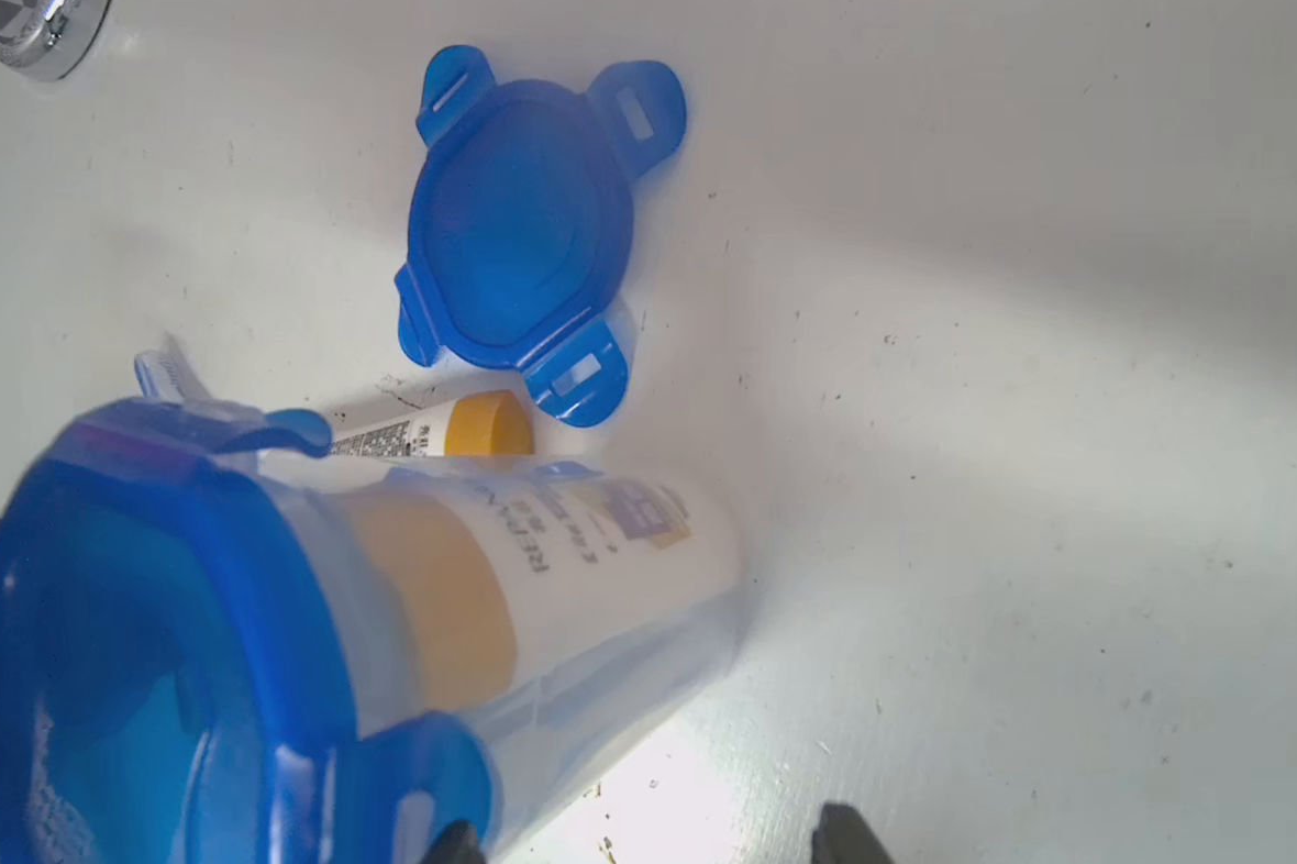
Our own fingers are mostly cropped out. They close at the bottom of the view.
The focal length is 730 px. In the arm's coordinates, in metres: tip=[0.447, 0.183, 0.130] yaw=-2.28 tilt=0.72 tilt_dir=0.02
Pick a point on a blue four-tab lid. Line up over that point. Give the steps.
Blue four-tab lid: at (521, 217)
Going straight down, the gripper lands at: (611, 858)
Offset right in the picture ~ -0.092 m
Offset up in the picture ~ 0.123 m
Picture right, in the arm's axes = (cos(yaw), sin(yaw)) = (cos(-2.28), sin(-2.28)) = (-0.651, -0.759)
Picture up, in the arm's axes = (-sin(yaw), cos(yaw)) = (0.759, -0.651)
Move = offset right * picture right + offset up * picture up = -0.092 * (-0.651, -0.759) + 0.123 * (0.759, -0.651) = (0.153, -0.010) m
Goal = tip + move = (0.447, 0.183) + (0.153, -0.010) = (0.600, 0.173) m
Distance to move = sqrt(0.153**2 + (-0.010)**2) = 0.153 m
Lined up to begin with (within 0.02 m)? 0.153 >= 0.02, so no
